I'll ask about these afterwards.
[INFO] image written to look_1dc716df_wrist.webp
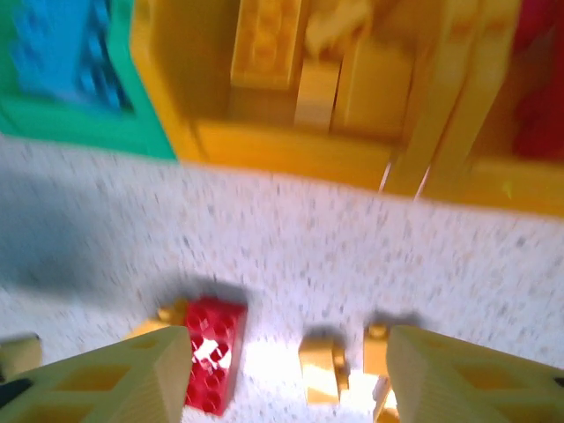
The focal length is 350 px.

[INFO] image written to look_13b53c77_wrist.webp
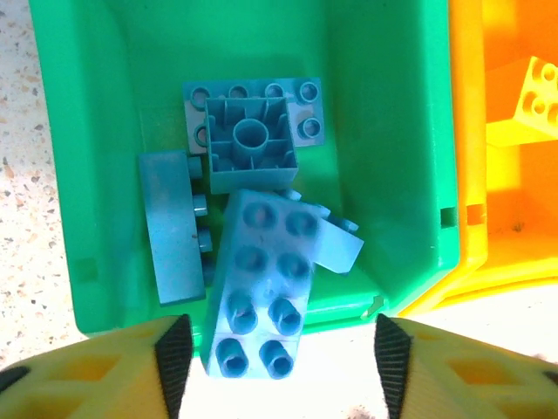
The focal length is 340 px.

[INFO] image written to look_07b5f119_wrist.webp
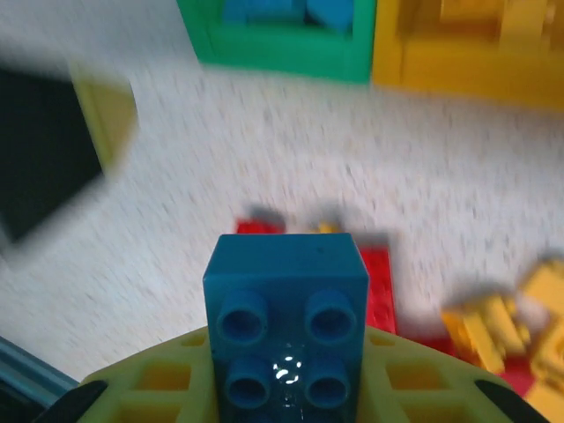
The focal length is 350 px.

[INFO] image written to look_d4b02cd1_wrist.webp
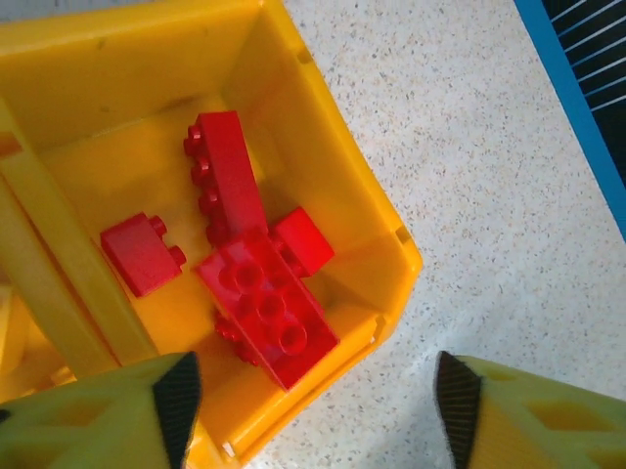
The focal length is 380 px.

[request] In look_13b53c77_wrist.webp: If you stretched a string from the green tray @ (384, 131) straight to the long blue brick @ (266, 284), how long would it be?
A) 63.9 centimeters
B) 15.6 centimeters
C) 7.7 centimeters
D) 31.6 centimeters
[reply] C
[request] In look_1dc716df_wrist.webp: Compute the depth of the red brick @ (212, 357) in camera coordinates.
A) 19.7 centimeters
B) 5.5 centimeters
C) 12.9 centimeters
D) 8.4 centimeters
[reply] A
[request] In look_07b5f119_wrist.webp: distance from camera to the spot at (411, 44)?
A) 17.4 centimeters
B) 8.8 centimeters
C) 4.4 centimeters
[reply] A
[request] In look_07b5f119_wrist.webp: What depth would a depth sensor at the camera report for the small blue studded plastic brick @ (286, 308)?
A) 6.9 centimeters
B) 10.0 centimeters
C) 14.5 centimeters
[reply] A
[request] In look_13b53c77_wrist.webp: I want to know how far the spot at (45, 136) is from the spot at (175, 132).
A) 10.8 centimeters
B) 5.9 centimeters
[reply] B
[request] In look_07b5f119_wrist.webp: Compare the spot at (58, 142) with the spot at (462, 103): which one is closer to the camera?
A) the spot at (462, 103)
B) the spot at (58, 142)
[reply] B
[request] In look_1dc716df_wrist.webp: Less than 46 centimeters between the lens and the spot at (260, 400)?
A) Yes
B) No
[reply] A
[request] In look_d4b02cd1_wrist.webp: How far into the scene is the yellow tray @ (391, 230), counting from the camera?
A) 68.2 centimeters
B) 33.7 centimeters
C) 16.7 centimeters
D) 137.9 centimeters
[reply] C
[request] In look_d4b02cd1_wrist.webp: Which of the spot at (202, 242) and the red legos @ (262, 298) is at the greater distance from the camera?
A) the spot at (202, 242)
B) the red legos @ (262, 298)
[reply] A
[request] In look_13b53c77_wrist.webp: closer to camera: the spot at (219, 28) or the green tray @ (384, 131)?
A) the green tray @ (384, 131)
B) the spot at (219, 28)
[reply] A
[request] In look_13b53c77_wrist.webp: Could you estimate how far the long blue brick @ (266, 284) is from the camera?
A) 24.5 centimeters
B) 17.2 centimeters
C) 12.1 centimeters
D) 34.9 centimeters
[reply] C
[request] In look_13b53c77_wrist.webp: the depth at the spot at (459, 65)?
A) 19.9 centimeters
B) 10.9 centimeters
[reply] B
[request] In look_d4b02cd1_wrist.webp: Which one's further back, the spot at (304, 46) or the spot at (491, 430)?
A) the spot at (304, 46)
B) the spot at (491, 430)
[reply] A
